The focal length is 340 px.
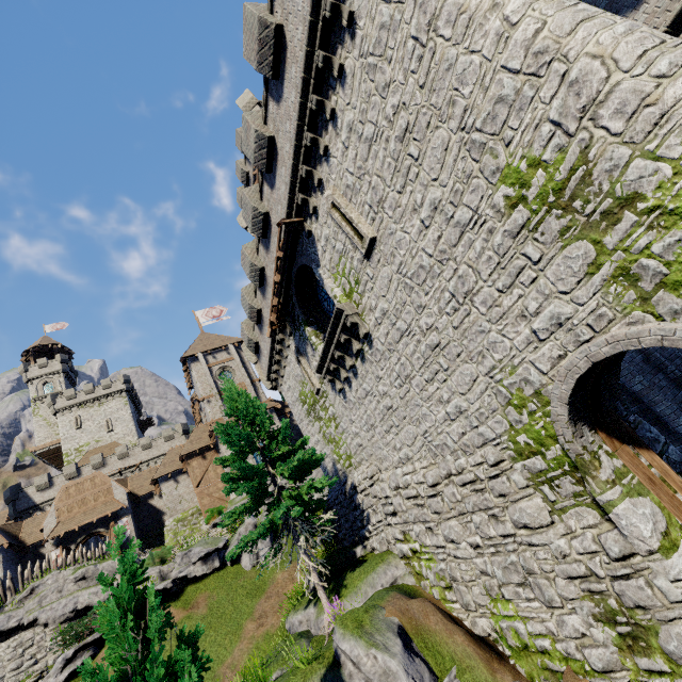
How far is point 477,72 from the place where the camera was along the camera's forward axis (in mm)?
5992

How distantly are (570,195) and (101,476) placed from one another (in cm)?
4185

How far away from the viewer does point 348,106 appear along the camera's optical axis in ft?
29.6

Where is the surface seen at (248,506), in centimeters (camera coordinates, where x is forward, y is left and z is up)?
(1280, 346, -622)

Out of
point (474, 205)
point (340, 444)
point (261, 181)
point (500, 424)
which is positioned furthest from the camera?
point (340, 444)

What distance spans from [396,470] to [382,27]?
1211 cm

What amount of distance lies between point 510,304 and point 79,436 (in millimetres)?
65818

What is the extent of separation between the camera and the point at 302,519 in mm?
13508

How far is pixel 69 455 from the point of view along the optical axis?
51.2 m

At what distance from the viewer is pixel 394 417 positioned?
11367mm

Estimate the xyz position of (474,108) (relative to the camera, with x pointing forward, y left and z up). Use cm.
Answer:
(621, -244, 424)

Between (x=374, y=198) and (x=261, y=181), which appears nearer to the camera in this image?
(x=374, y=198)

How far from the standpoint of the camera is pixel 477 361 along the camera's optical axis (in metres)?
7.79

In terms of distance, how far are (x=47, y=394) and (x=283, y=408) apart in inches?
1857

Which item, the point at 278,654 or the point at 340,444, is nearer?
the point at 278,654

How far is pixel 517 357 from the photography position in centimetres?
691

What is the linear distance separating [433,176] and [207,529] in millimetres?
31482

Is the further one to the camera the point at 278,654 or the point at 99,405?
the point at 99,405

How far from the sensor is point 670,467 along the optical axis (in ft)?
21.4

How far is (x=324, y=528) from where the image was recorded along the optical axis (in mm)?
13039

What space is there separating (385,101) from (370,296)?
16.3 feet

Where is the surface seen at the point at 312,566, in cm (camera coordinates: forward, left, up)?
(1215, 101, -803)

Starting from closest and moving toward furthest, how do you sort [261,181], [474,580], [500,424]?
[500,424] < [474,580] < [261,181]
